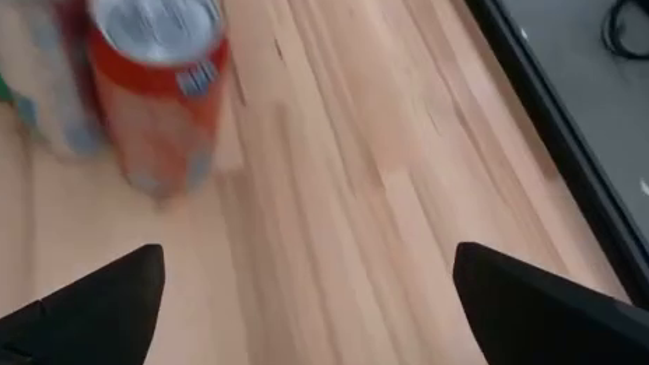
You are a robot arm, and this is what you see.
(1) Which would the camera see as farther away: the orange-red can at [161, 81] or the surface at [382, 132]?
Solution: The surface at [382, 132] sits farther back.
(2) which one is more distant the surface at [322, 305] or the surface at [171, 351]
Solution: The surface at [322, 305], I'd say.
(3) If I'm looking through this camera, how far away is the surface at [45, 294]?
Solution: Around 237 millimeters.
